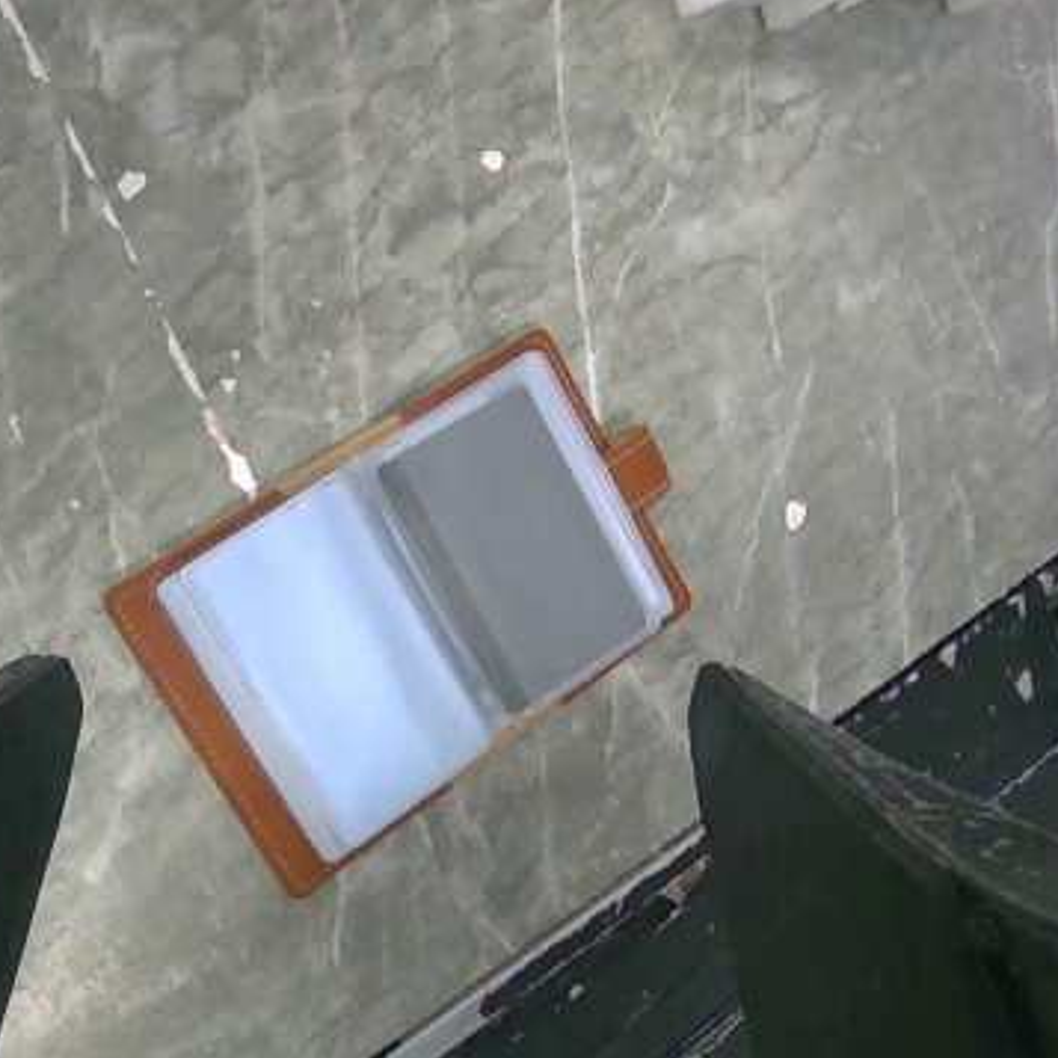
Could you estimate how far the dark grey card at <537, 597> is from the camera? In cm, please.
It's 35 cm away.

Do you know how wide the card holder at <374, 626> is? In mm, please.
The card holder at <374, 626>: about 101 mm.

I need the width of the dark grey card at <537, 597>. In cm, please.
5 cm, roughly.

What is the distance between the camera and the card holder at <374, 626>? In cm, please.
I'd estimate 33 cm.

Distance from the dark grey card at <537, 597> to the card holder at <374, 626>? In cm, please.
approx 5 cm

